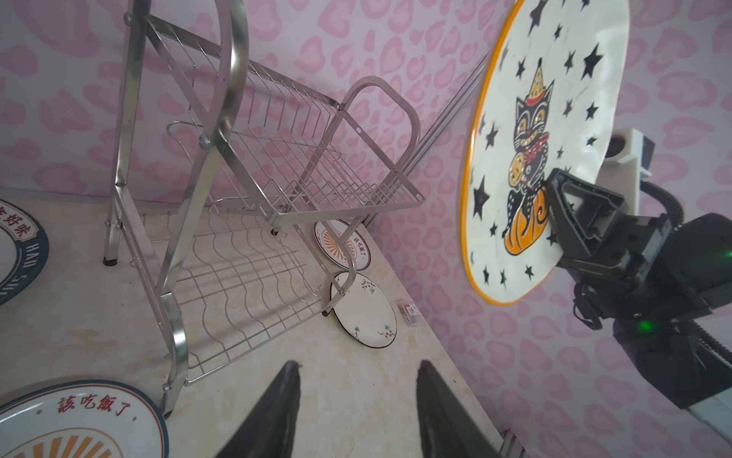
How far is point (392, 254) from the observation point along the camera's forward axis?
955 millimetres

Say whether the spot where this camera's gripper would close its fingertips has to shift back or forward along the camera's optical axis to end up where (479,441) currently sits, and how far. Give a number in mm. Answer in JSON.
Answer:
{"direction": "back", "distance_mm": 35}

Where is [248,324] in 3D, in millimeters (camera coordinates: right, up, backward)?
(-192, -157, -454)

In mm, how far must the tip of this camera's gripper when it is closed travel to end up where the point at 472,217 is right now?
109

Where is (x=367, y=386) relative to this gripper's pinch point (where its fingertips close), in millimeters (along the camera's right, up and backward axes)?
(23, -245, -420)

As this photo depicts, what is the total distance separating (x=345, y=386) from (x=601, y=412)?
1.956 feet

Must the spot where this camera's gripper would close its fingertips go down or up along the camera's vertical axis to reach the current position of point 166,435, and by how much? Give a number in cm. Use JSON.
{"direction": "down", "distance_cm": 17.0}

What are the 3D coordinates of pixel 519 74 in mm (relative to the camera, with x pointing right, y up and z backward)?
(93, 82, -146)

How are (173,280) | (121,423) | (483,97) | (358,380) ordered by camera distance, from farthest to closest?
(358,380) > (121,423) > (173,280) > (483,97)

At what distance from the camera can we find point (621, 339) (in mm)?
268

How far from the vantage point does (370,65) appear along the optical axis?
1.875 ft

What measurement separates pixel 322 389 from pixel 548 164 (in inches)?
17.99

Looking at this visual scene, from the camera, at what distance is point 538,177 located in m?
0.204

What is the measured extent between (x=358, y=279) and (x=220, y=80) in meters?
0.611

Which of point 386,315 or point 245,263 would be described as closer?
point 245,263

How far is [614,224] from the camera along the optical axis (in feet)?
0.760

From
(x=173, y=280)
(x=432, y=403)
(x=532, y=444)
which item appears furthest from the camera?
(x=532, y=444)

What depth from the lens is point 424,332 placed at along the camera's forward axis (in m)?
0.745

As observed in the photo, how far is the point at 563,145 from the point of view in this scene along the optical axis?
212 mm

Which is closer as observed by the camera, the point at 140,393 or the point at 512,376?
the point at 140,393

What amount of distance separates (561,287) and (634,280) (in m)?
0.516

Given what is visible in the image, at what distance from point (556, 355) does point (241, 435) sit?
0.817 metres

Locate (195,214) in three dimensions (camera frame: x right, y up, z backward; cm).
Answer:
(-13.4, 1.1, -21.3)

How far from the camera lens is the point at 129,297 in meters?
0.376

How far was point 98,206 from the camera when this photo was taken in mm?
436

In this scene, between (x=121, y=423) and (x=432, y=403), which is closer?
(x=432, y=403)

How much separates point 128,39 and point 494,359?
3.036 ft
